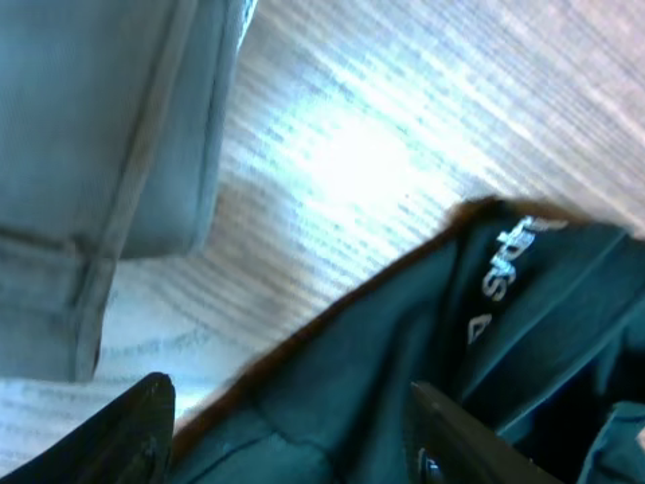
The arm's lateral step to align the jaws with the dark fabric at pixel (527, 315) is 2.7 inches right.
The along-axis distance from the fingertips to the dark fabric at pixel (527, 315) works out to 1.3 inches.
